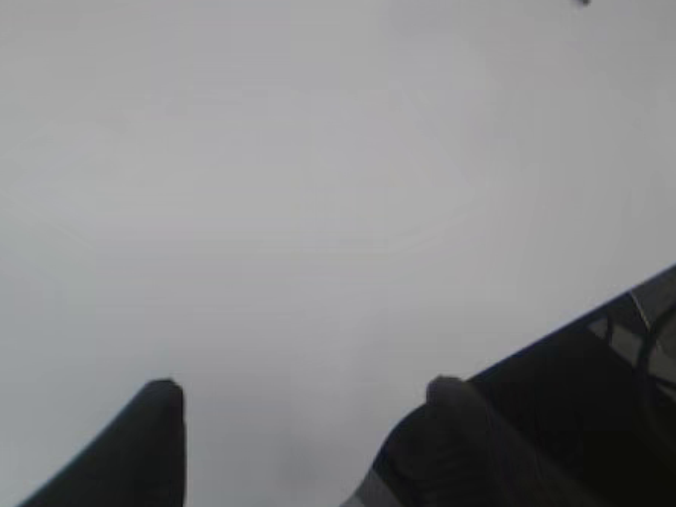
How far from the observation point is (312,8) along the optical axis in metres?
0.37

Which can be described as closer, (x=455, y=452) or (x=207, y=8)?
(x=455, y=452)

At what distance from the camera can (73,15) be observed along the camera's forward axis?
0.35 meters

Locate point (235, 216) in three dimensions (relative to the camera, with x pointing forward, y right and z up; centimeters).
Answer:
(36.4, -5.0, 1.8)

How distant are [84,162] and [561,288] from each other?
0.24m

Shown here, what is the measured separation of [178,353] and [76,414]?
55 mm

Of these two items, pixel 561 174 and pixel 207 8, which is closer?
pixel 207 8

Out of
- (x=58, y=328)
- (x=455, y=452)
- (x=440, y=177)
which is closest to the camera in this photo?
(x=455, y=452)

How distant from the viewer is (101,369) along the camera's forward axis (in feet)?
1.16

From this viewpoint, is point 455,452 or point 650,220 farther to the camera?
point 650,220

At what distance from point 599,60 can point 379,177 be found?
0.423 feet

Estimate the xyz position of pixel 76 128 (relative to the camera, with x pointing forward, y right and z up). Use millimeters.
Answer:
(351, -125, 60)

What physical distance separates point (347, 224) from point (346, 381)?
0.08 m

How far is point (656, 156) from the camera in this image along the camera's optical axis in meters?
0.40

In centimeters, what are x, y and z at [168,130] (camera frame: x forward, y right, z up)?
(35.8, -8.2, 6.0)

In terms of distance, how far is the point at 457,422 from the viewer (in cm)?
10.2

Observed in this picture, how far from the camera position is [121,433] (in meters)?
0.10

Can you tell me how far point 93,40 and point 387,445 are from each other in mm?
252

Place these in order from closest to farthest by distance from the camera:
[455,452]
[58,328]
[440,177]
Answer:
[455,452] < [58,328] < [440,177]

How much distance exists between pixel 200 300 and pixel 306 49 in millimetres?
134

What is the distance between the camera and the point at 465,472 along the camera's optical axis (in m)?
0.10

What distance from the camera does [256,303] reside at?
366 millimetres

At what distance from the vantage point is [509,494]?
0.282 ft
